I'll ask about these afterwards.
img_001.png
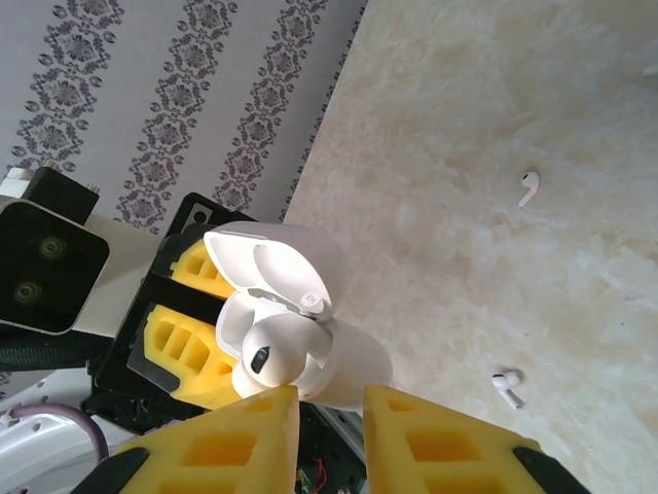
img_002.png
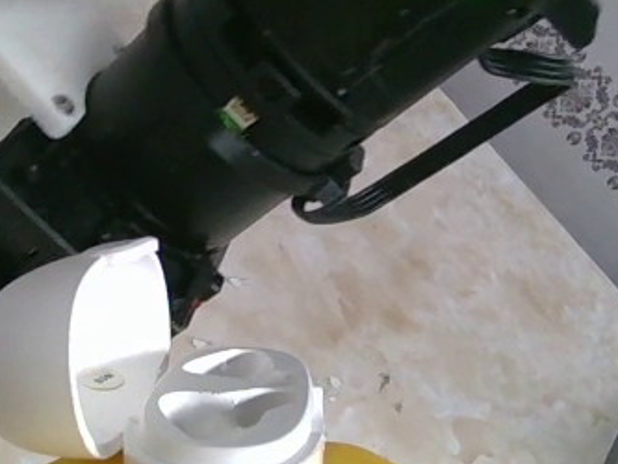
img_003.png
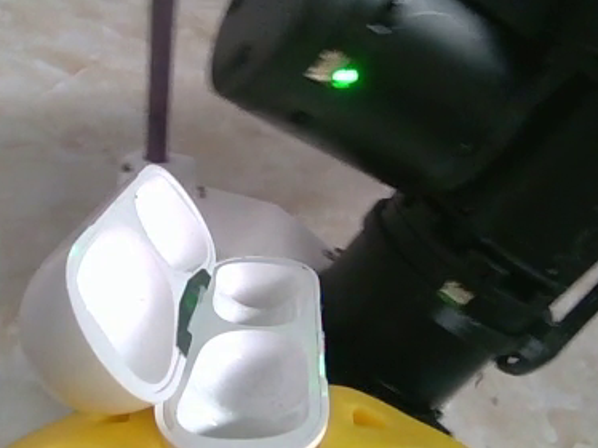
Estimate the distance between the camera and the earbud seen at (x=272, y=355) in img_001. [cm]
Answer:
9.3
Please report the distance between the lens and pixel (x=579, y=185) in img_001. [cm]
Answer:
34.3
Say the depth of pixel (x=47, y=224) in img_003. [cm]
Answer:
31.6
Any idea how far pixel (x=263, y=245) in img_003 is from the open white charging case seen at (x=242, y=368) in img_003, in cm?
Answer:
11.9
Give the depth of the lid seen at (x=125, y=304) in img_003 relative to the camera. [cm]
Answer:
7.8
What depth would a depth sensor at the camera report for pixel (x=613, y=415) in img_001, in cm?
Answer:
29.1
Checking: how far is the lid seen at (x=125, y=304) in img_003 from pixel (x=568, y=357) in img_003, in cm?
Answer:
45.3
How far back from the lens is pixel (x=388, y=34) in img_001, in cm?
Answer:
58.5
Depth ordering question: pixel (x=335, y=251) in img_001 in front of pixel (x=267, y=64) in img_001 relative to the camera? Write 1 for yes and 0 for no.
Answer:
1
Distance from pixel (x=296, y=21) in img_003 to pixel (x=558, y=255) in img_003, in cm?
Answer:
9.5
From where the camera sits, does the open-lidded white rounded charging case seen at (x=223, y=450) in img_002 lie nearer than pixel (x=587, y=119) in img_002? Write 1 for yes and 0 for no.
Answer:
1
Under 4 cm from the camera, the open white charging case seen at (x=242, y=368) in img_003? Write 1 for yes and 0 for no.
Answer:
0
